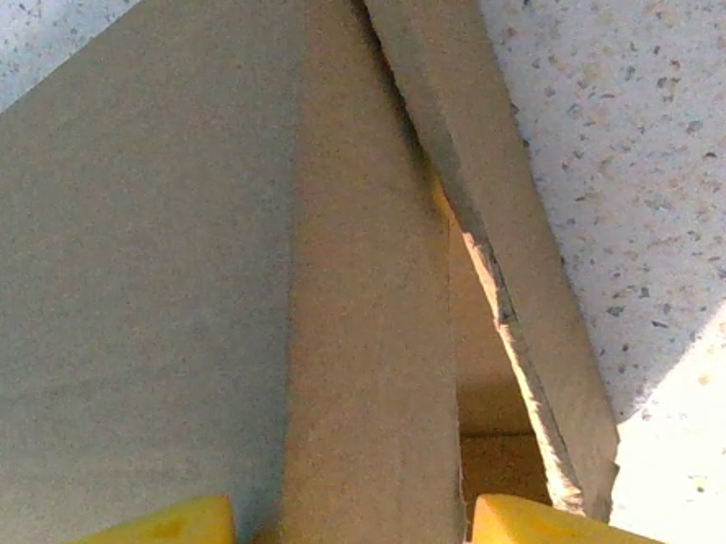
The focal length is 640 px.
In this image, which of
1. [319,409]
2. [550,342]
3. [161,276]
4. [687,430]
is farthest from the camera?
[687,430]

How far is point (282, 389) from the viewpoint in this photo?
0.097m

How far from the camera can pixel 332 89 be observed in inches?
4.80

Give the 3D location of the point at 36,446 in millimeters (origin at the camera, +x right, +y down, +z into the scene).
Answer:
(-73, 39, 139)

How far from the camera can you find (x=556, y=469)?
0.498 feet

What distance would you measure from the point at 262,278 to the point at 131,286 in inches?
1.59

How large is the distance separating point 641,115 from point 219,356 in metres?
0.124

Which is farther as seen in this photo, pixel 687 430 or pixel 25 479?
pixel 687 430

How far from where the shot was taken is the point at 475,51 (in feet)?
0.534

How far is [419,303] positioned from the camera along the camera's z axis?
133 mm

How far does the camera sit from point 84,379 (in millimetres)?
134

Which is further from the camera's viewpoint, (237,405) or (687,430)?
(687,430)

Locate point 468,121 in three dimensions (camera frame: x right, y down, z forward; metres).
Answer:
(0.024, -0.034, 0.148)

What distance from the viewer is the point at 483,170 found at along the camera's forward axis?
149 mm

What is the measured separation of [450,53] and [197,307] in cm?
8.2

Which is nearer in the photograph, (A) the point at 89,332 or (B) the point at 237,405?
(B) the point at 237,405

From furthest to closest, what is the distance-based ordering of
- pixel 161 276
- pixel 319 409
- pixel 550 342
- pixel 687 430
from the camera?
pixel 687 430 → pixel 550 342 → pixel 161 276 → pixel 319 409

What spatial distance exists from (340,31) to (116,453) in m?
0.093

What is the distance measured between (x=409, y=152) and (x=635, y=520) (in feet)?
0.483

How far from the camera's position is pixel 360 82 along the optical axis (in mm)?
130

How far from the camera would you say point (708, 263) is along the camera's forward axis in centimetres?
16.9

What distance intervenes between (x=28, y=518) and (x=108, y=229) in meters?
0.065

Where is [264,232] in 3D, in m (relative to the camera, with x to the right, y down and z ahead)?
(-0.017, -0.007, 0.110)
